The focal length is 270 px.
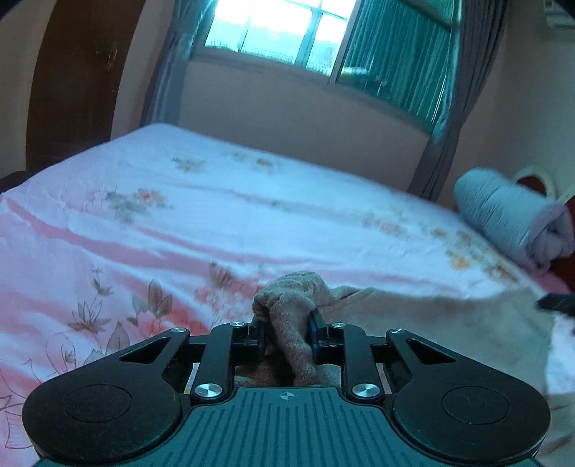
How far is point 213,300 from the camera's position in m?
0.23

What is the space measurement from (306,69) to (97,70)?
1232 mm

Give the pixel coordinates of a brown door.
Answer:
(78, 79)

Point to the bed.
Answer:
(216, 215)

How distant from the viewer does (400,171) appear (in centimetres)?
159.8

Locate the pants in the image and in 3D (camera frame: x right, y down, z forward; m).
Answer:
(291,299), at (0.002, 0.023, 0.128)

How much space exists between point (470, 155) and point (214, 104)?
1.75m

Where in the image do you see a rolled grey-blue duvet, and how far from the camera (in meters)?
(503, 219), 0.829 meters

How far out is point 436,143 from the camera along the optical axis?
147.1 centimetres

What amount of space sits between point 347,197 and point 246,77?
1010mm

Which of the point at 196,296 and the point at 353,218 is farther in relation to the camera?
the point at 353,218

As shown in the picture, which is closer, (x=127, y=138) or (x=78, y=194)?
(x=78, y=194)

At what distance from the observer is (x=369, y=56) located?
4.502 ft

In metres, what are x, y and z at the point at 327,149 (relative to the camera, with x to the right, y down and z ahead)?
(0.224, -0.577, 1.461)

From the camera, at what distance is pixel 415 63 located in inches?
54.00

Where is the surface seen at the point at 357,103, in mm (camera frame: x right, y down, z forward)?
(400, -855, 1363)

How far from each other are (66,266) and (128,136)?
600 mm

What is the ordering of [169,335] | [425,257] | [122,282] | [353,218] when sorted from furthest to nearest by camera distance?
[353,218]
[425,257]
[122,282]
[169,335]

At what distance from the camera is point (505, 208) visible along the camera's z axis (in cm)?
81.9

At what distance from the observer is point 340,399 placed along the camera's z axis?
0.06 metres

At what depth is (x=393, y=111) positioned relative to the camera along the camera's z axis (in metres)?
1.41
